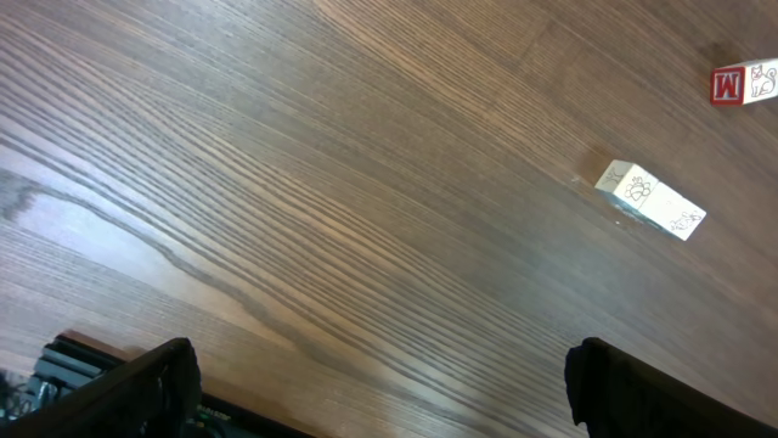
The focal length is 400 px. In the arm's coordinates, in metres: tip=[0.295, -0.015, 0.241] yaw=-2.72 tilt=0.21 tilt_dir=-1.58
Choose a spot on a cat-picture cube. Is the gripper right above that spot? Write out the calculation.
Cat-picture cube: at (742, 80)
Going straight down, the gripper lands at: (362, 183)
Offset right in the picture ≈ 0.310 m
Offset up in the picture ≈ 0.087 m
Picture right, in the arm's axes = (cos(yaw), sin(yaw)) = (cos(-2.72), sin(-2.72)) = (-0.912, -0.409)
Picture up, in the arm's axes = (-sin(yaw), cos(yaw)) = (0.409, -0.912)
Move = offset right * picture right + offset up * picture up = 0.310 * (-0.912, -0.409) + 0.087 * (0.409, -0.912) = (-0.247, -0.206) m
Goal = tip + move = (0.295, -0.015) + (-0.247, -0.206) = (0.048, -0.221) m
Distance to move = sqrt((-0.247)^2 + (-0.206)^2) = 0.322 m
Lined up (within 0.02 m)? 0.322 >= 0.02, so no
